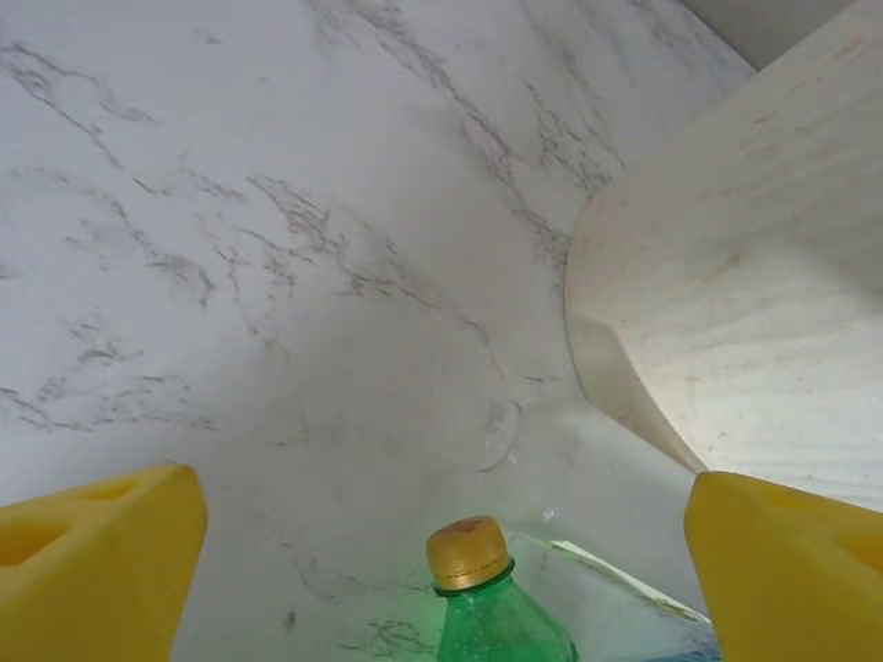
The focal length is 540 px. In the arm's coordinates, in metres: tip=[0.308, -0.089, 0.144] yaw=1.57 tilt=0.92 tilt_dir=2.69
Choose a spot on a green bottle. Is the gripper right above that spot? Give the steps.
Green bottle: at (491, 621)
Spot straight below the gripper: (273, 486)
Offset right in the image ~ 0.073 m
Offset up in the image ~ -0.045 m
Image right, in the arm's axes = (cos(yaw), sin(yaw)) = (cos(1.57), sin(1.57)) = (0.001, 1.000)
Image up, in the arm's axes = (-sin(yaw), cos(yaw)) = (-1.000, 0.001)
Move = offset right * image right + offset up * image up = 0.073 * (0.001, 1.000) + (-0.045) * (-1.000, 0.001) = (0.045, 0.073) m
Goal = tip + move = (0.308, -0.089) + (0.045, 0.073) = (0.353, -0.016) m
Distance to move = sqrt(0.045**2 + 0.073**2) = 0.086 m
Lined up (within 0.02 m)? 0.086 >= 0.02, so no
